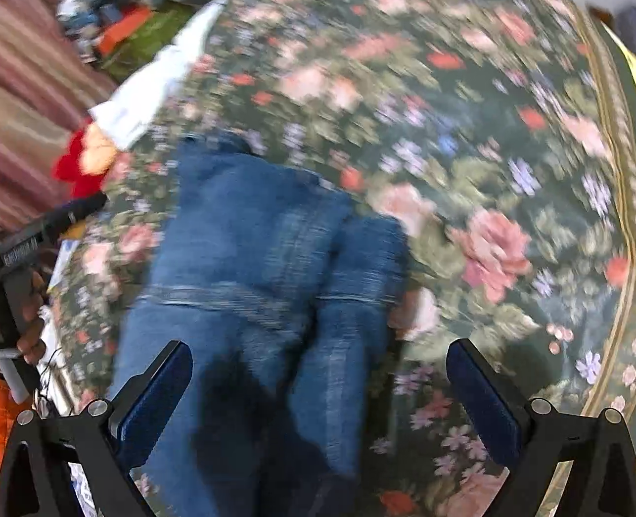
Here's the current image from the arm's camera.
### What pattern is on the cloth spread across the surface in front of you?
It has a pattern of pink, red and purple flowers with leaves on a dark green background.

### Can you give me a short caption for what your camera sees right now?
Folded denim beneath a gripper

### Please estimate how far the jeans at (256, 274) lies from pixel (221, 130). Reply in plain English.
265 mm or so.

### At what distance from the camera does the jeans at (256, 274) appear? Reply in plain English.
Its depth is about 156 mm.

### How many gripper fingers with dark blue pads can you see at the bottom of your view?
There are two gripper fingers with dark blue pads.

